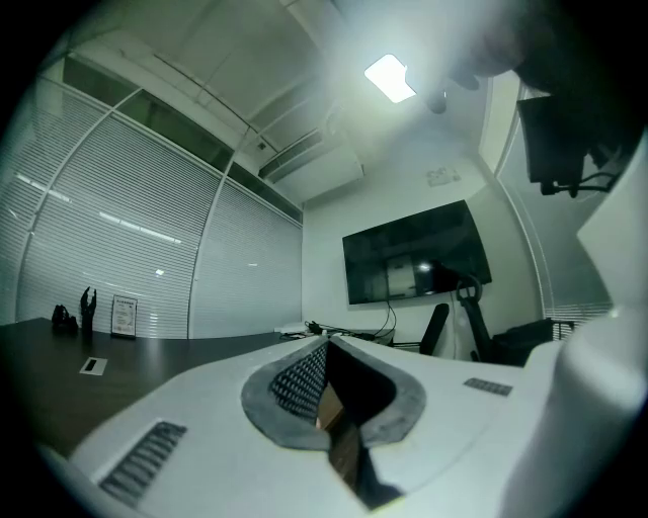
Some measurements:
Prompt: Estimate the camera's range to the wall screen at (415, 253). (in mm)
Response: ~1221 millimetres

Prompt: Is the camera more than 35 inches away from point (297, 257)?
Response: yes

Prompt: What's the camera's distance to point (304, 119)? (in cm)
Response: ~166.0 centimetres

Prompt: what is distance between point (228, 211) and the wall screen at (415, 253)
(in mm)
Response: ~1781 millimetres

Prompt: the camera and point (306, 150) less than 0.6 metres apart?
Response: no

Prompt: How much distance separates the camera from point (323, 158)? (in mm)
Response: ~1587 millimetres

